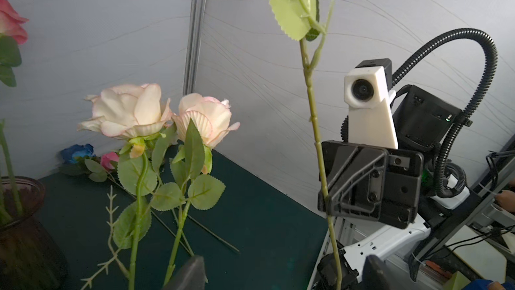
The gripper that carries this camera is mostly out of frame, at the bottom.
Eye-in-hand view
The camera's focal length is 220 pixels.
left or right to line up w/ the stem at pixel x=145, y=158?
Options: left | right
left

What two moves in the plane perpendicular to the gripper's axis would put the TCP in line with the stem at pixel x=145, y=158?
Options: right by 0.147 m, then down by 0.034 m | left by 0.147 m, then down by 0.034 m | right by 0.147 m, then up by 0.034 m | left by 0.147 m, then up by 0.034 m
left by 0.147 m, then down by 0.034 m

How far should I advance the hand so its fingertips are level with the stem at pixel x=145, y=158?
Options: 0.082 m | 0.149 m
0.149 m

